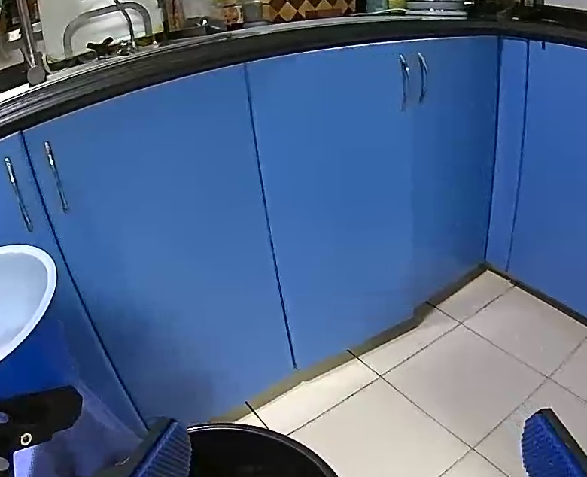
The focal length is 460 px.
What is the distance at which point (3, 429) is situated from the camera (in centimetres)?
11.8

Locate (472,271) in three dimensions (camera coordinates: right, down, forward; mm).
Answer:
(556, 99, 1365)

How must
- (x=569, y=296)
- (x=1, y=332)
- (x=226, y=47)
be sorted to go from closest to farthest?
(x=1, y=332)
(x=226, y=47)
(x=569, y=296)

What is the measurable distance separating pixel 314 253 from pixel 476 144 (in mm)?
533

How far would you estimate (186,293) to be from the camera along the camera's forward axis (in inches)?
31.83

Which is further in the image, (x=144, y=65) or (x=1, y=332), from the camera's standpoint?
(x=144, y=65)

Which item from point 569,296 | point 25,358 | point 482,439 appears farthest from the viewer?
point 569,296

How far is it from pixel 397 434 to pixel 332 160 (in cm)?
57.6

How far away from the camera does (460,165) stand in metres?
1.096

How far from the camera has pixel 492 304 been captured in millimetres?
1221

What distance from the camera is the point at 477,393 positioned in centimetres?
94.6

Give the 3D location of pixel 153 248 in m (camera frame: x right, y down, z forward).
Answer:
(-0.232, 0.013, 0.742)

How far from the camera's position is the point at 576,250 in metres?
1.031

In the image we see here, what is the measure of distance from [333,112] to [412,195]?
0.313 metres

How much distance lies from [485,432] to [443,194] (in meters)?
0.577

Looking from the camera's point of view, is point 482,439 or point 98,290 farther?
point 482,439

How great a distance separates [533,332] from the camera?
1088 millimetres

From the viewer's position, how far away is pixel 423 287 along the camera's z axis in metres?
1.180

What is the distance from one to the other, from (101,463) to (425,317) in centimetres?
100.6

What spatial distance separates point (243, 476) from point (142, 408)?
54.6 centimetres

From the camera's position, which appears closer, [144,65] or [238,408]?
[144,65]

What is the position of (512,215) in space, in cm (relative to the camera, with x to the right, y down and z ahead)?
(60.6, -7.5, 119.0)

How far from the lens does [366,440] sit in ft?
2.910
